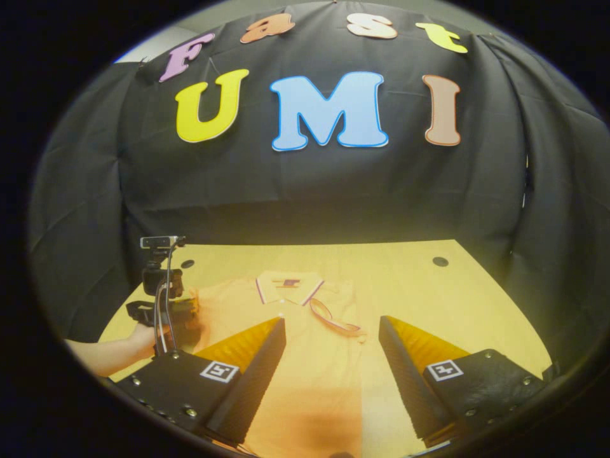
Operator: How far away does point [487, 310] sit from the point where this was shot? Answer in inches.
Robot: approx. 11.4in
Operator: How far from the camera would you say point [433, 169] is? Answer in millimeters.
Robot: approx. 524mm
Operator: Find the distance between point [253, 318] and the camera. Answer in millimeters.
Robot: approx. 391mm
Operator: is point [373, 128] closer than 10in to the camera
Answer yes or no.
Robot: no
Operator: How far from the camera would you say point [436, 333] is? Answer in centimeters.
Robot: approx. 29.0cm
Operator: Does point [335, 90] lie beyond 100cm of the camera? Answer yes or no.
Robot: no
